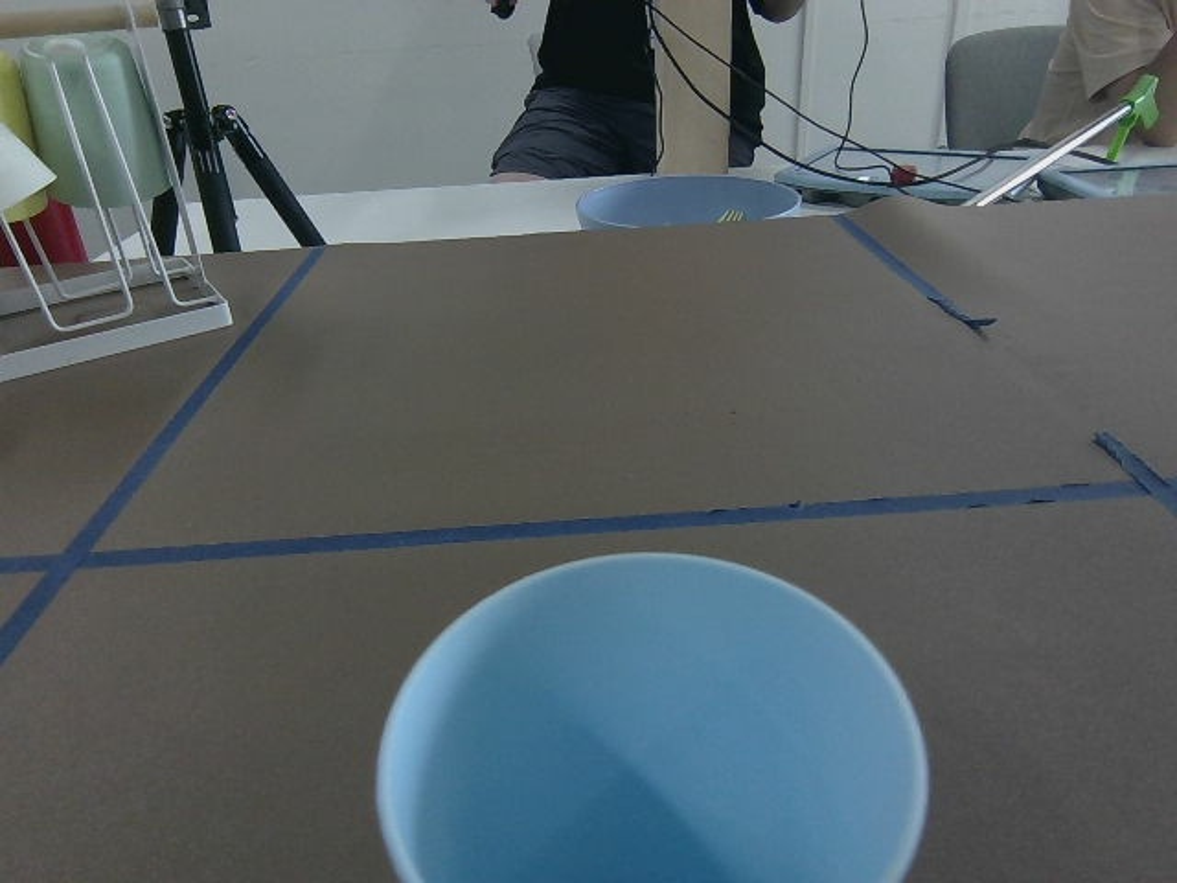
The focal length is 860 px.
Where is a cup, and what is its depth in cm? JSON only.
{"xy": [653, 723], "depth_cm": 18.7}
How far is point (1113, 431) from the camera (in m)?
0.357
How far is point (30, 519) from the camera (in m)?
0.338
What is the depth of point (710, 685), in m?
0.183
